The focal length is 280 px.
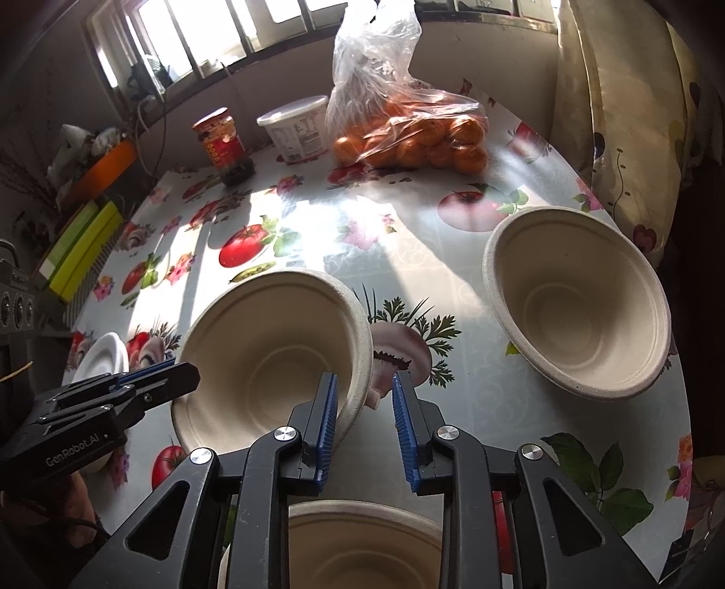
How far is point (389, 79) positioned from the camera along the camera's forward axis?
25.1cm

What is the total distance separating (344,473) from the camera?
0.141 metres

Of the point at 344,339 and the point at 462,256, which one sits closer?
the point at 344,339

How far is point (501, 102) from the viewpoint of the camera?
40.1cm

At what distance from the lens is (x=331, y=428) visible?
0.298ft

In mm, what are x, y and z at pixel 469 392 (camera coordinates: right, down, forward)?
(64, 50, 151)

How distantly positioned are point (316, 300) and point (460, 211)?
167 mm

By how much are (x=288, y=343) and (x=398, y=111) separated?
295 mm

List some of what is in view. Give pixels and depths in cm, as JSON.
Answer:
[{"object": "tablecloth", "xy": [453, 281], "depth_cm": 19.9}]

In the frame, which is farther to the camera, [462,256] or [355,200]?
[355,200]

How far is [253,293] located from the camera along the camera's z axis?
0.176 meters

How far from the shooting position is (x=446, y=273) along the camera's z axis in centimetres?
20.4

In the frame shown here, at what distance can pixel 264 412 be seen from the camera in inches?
6.72

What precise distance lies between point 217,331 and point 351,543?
154mm

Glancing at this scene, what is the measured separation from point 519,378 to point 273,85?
2.123ft

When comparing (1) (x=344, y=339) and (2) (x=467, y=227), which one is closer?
(1) (x=344, y=339)

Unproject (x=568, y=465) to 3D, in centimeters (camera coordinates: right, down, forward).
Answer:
(11.8, 9.0, 10.7)

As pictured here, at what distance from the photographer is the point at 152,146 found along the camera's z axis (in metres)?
0.494
